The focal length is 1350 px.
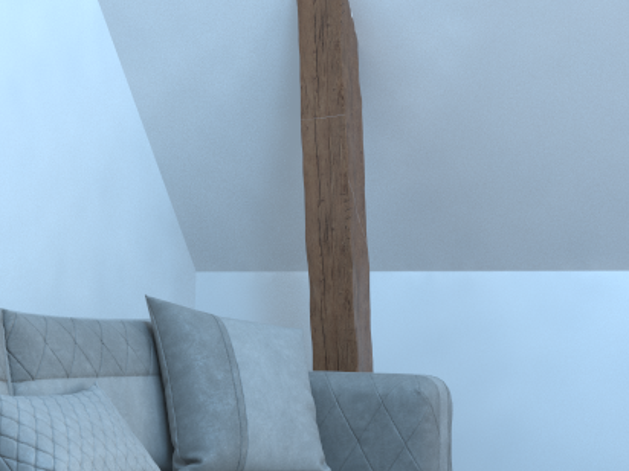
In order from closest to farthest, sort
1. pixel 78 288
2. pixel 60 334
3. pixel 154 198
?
pixel 60 334
pixel 78 288
pixel 154 198

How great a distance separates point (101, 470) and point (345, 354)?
148 cm

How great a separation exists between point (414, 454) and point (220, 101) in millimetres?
1536

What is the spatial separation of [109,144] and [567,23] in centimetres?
162

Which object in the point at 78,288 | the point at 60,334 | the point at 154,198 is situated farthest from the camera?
the point at 154,198

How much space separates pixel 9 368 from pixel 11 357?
2 cm

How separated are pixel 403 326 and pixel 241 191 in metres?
0.75

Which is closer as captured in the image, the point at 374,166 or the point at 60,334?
the point at 60,334

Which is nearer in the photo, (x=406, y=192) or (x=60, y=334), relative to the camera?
(x=60, y=334)

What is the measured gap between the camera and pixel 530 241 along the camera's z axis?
460 centimetres

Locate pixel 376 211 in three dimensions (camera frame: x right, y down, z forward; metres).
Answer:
(0.22, -0.09, 4.74)

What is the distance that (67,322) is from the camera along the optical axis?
337cm

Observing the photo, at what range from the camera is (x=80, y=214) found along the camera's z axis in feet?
14.7

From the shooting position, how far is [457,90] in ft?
14.2

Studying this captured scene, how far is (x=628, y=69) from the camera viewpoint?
409cm

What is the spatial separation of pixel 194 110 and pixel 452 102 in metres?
0.94

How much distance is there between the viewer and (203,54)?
4.57 metres

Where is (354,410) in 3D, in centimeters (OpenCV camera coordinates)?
(11, 48, 380)

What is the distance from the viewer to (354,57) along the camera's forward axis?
431cm

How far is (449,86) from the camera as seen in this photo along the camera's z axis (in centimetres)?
433

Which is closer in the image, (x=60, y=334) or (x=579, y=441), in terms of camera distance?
(x=60, y=334)

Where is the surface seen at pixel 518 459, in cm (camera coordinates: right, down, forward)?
(69, 75, 465)

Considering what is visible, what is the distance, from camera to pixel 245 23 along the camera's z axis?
444 centimetres
